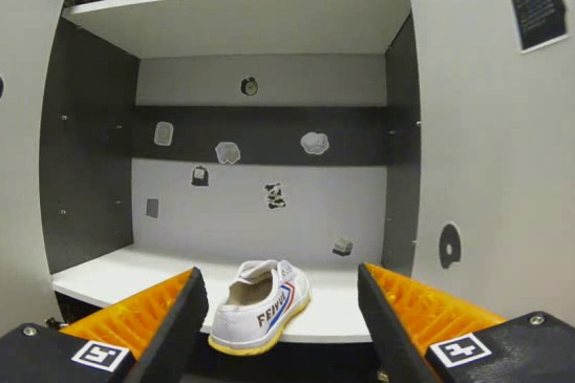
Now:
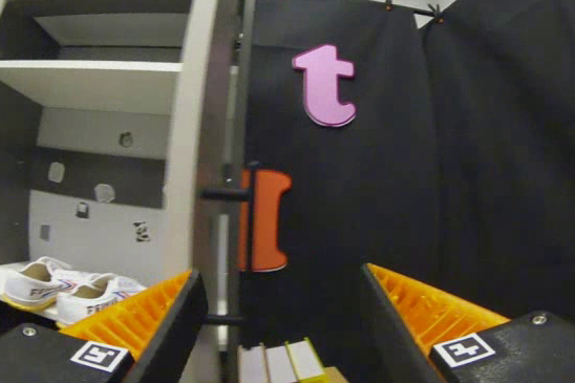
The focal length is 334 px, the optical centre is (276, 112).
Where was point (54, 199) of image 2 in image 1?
[162, 167]
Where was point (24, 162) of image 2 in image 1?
[123, 125]
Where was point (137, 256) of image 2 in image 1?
[271, 226]
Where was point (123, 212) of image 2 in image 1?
[251, 174]
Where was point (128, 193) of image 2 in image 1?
[256, 150]
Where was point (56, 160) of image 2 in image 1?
[162, 119]
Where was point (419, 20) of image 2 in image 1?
out of view
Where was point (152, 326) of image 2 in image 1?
on the gripper
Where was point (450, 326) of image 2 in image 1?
on the gripper
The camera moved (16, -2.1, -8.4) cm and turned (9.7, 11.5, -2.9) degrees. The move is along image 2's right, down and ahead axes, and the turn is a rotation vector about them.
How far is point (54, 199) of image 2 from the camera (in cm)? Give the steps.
Match in image 1: (162, 167)
Lens distortion: too large to triangulate
Depth ≈ 61.7 cm
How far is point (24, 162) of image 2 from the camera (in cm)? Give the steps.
Match in image 1: (123, 125)
Lens distortion: too large to triangulate
Depth ≈ 60.9 cm
